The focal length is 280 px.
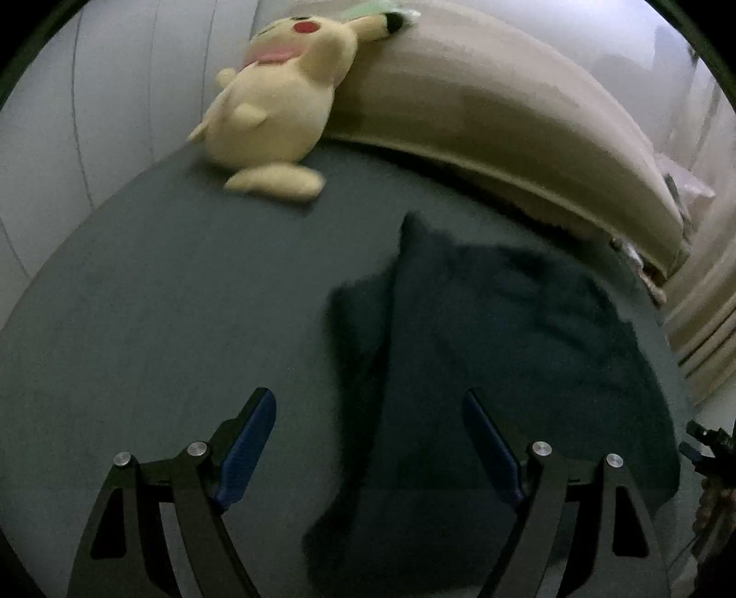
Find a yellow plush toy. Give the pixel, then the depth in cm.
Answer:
(281, 101), 26.1 cm

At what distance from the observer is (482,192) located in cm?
54.3

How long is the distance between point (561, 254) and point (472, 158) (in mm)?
314

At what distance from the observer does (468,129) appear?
0.384 m

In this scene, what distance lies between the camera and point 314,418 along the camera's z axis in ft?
0.658

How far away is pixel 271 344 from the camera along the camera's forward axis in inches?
8.97

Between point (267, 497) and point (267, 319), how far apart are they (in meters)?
0.149

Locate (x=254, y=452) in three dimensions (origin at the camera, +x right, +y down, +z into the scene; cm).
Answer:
(-4.1, 5.0, 8.7)

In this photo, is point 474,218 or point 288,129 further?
point 474,218

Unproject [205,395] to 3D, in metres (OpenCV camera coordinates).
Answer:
(-0.124, 0.063, 0.185)

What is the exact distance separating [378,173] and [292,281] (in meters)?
0.318

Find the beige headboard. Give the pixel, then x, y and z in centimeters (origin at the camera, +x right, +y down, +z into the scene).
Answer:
[506, 115], at (23.7, -33.9, 35.3)

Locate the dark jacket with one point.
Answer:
[497,368]

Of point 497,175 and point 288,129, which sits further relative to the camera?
point 497,175

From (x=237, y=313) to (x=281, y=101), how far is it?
25.9cm

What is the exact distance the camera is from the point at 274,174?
320 mm

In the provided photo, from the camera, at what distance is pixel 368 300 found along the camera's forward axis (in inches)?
9.21

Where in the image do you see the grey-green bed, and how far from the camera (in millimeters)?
(175, 285), 232 millimeters

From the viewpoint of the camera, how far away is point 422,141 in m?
0.421

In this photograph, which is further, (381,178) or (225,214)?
(381,178)

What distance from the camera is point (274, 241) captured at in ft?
0.992
